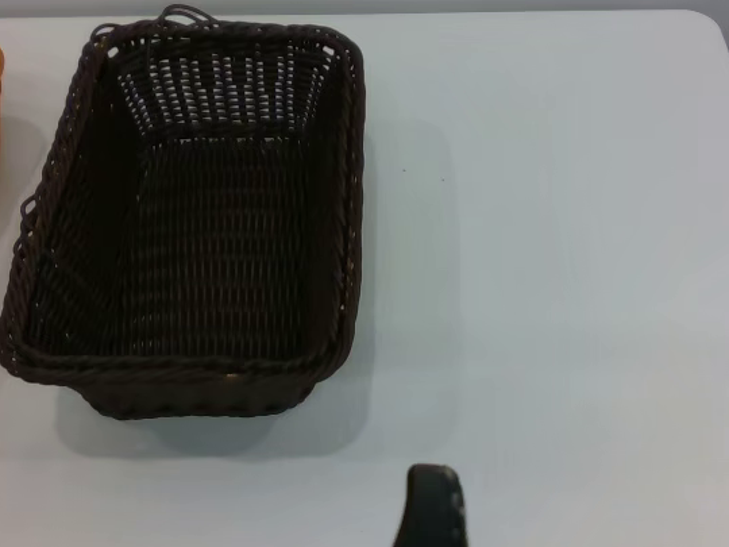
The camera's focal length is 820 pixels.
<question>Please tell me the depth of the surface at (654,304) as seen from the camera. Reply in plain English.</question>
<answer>About 556 mm.</answer>
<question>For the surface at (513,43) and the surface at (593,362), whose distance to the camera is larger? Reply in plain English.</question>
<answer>The surface at (513,43) is deeper.</answer>
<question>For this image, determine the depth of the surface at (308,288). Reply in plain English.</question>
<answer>It's about 545 mm away.</answer>
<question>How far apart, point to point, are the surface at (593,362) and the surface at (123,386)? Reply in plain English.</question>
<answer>Around 291 mm, point to point.</answer>
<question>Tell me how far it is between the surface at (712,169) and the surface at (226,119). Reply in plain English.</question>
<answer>Roughly 366 mm.</answer>
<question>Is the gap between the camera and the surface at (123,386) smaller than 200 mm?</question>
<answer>No.</answer>
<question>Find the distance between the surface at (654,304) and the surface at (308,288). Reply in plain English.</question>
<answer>~231 mm</answer>
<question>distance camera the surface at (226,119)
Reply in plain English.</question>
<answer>About 632 mm.</answer>
